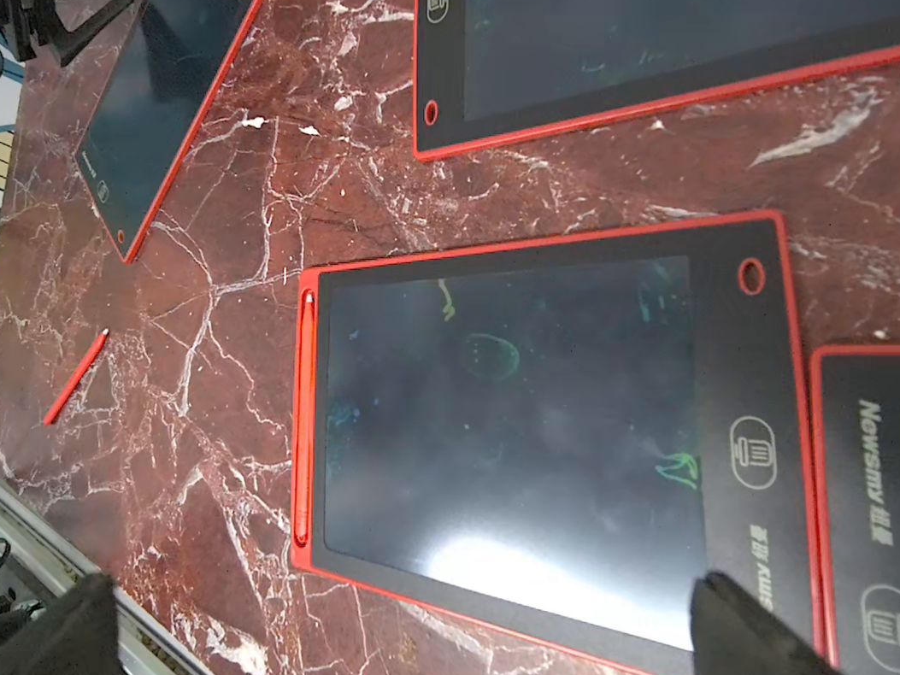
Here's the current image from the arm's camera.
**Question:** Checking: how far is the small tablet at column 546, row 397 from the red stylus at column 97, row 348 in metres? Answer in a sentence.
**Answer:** As the crow flies, the small tablet at column 546, row 397 to the red stylus at column 97, row 348 is 0.370 m.

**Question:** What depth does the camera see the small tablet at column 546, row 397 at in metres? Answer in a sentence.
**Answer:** The distance between the lens and the small tablet at column 546, row 397 is 0.225 m.

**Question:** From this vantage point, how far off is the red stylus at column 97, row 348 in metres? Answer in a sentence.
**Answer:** The estimated depth of the red stylus at column 97, row 348 from the camera is 0.450 m.

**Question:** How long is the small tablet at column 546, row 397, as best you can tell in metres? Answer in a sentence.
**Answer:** The estimate for the length of the small tablet at column 546, row 397 is 0.222 m.

